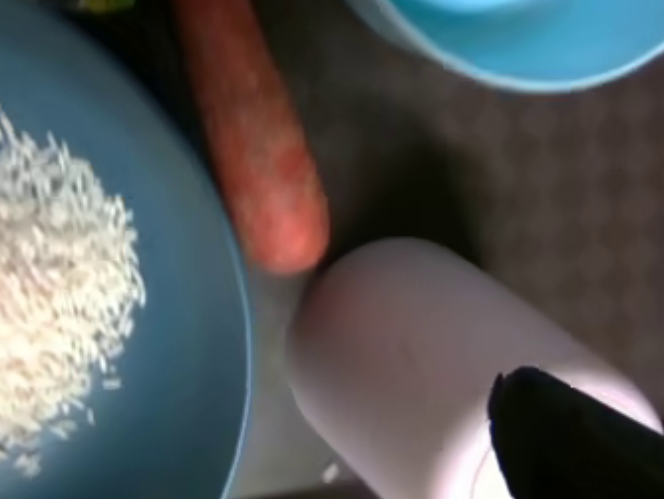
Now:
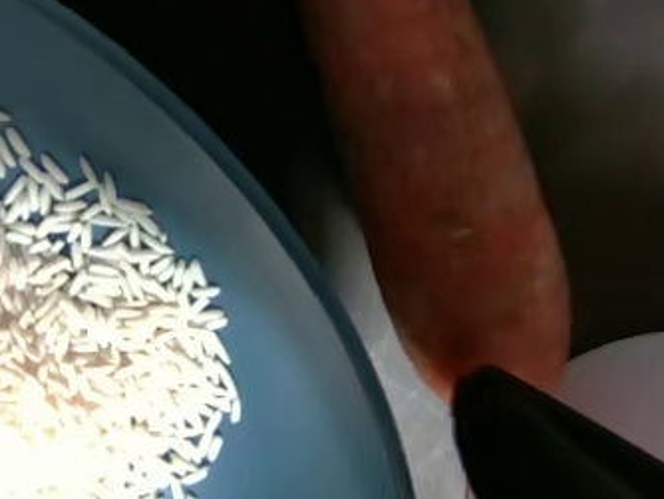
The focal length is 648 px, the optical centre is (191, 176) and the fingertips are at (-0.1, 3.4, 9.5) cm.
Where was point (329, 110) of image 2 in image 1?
[195, 99]
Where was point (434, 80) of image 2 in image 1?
[249, 81]
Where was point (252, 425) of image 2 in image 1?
[154, 307]
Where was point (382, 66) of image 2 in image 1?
[222, 72]
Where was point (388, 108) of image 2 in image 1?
[226, 94]
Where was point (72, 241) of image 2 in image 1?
[38, 187]
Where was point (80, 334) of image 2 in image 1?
[43, 247]
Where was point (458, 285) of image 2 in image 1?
[265, 190]
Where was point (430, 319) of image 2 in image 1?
[252, 214]
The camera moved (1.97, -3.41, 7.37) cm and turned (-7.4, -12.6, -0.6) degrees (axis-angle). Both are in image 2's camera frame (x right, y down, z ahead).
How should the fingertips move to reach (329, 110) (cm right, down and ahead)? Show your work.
Same point in image 1: (195, 99)
Lens distortion: small
Corrected for the turn = (195, 99) rotated by (7.4, 12.6, 0.6) degrees = (343, 10)
Parallax in y = 10 − 110 = -100 px
Pixels from centre = 10 − 176 = -166 px
Depth = (focal length × move down − pixels from centre × move ahead) ÷ parallax = (648 × (-3.41) − (-166) × 7.37) ÷ (-100) = (-2209.68 − (-1223.42)) ÷ (-100) = -986.26 ÷ (-100) = 9.9 cm
Right of the camera = (x − centre x) × depth ÷ focal length = (329 − 191) × 9.9 ÷ 648 = 2.1 cm
Down from the camera = (y − centre y) × depth ÷ focal length = (110 − 176) × 9.9 ÷ 648 = -1.0 cm
From the fingertips = (right, down, depth) − fingertips = (2.1, -1.0, 9.9) − (-0.1, 3.4, 9.5) = (2.2, -4.4, 0.4) cm
Between the fingers? no
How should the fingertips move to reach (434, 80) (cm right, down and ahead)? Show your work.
Same point in image 1: (249, 81)
Lens distortion: small
Corrected for the turn = (249, 81) rotated by (7.4, 12.6, 0.6) degrees = (404, -12)
Parallax in y = -12 − 80 = -92 px
Pixels from centre = -12 − 176 = -188 px
Depth = (focal length × move down − pixels from centre × move ahead) ÷ parallax = (648 × (-3.41) − (-188) × 7.37) ÷ (-92) = (-2209.68 − (-1385.56)) ÷ (-92) = -824.12 ÷ (-92) = 9.0 cm
Right of the camera = (x − centre x) × depth ÷ focal length = (434 − 191) × 9.0 ÷ 648 = 3.4 cm
Down from the camera = (y − centre y) × depth ÷ focal length = (80 − 176) × 9.0 ÷ 648 = -1.3 cm
From the fingertips = (right, down, depth) − fingertips = (3.4, -1.3, 9.0) − (-0.1, 3.4, 9.5) = (3.5, -4.7, -0.5) cm
Between the fingers? no
